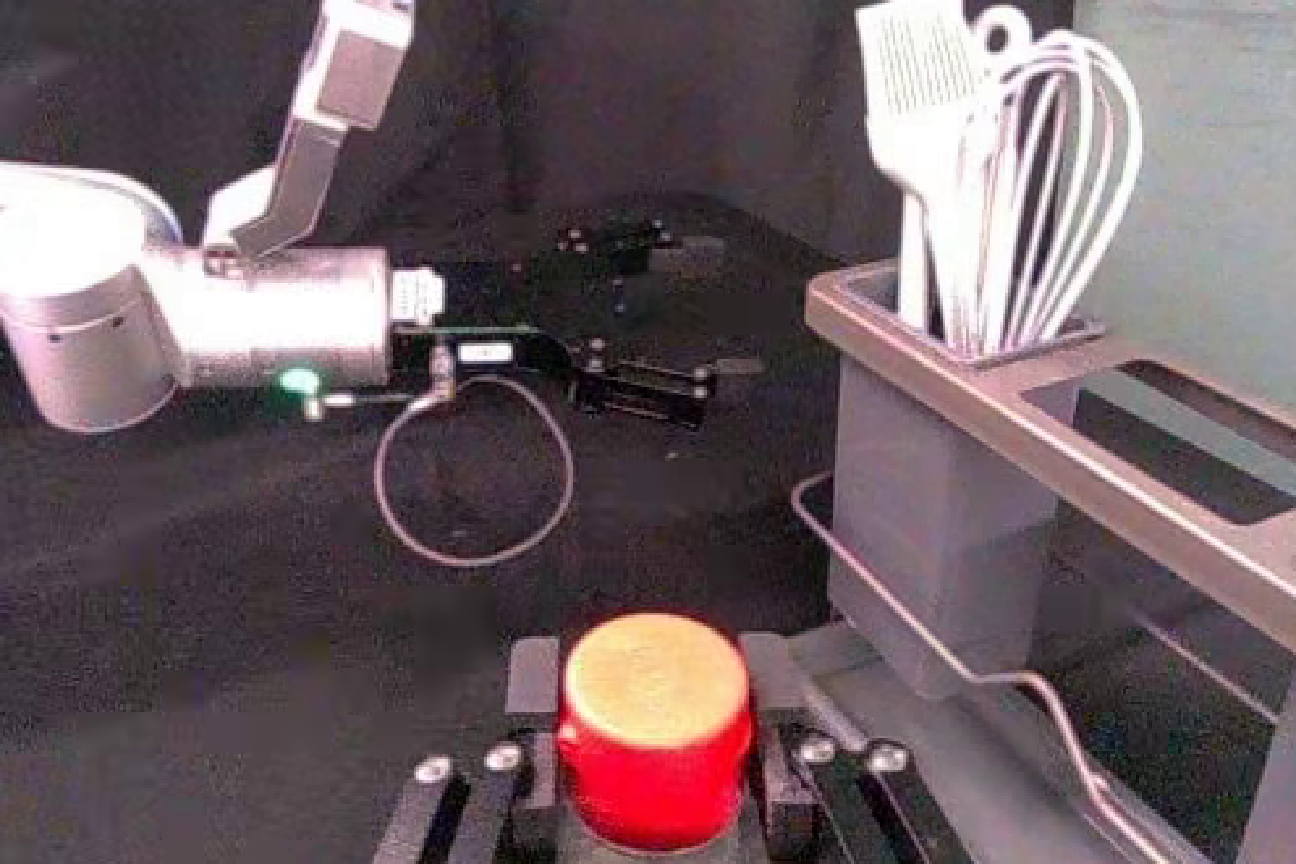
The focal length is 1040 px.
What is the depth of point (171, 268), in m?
0.39
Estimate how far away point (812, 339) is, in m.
0.64
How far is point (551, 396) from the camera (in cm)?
58.6
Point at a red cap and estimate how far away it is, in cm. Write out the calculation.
Location: (655, 726)
Opposite edges: (558, 731), (752, 731)
Apparent size = 752 - 558 = 194 px
Physical size ≈ 2.6 cm
Distance = focal length · physical size / apparent size = 1040 · 2.6 / 194 = 13.9 cm
